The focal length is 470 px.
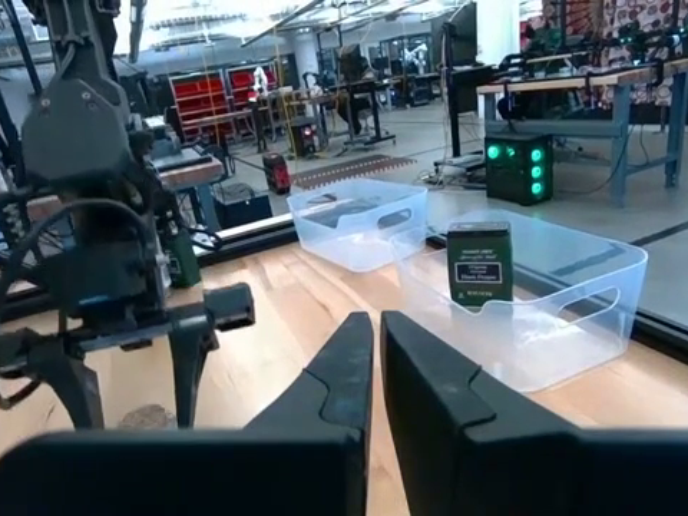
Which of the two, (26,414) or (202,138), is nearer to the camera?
(26,414)

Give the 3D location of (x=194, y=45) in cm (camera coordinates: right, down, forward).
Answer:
(-138.2, -196.1, 419.9)

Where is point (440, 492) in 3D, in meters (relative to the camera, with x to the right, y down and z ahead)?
(0.014, 0.035, 0.069)

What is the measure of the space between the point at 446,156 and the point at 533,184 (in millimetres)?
1081

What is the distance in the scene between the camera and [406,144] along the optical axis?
4.647 m

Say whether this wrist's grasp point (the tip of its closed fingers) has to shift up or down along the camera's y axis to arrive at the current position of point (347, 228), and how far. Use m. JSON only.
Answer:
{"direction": "up", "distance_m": 0.057}

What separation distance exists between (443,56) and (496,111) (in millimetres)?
734

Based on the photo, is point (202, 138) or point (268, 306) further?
point (202, 138)

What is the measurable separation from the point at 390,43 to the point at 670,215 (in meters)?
3.163

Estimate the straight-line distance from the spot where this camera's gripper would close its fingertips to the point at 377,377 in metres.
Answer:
0.298

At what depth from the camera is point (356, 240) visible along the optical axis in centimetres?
59.6

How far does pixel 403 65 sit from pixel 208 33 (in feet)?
6.519

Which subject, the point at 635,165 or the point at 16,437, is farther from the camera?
the point at 635,165

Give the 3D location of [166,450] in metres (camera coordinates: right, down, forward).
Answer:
(-0.013, 0.014, 0.034)

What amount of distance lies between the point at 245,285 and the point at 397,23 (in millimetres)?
5065

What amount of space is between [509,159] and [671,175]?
1074 mm

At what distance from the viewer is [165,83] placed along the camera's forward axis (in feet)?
13.246

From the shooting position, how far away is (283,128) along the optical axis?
15.346ft

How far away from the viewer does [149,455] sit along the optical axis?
33 millimetres

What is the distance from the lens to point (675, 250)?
7.665 ft

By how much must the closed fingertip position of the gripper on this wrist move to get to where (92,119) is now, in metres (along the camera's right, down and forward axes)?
(-0.159, -0.103, 0.164)

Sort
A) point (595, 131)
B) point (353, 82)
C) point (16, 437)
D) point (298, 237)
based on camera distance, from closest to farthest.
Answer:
1. point (16, 437)
2. point (298, 237)
3. point (595, 131)
4. point (353, 82)

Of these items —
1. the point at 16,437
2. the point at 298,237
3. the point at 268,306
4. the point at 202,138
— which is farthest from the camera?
the point at 202,138

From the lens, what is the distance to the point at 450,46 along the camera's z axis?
13.076 feet

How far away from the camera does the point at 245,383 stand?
0.415 m

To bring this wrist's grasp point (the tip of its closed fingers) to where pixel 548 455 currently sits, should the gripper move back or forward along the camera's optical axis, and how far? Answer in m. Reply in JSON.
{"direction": "back", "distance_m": 0.067}

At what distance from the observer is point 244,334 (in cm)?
50.2
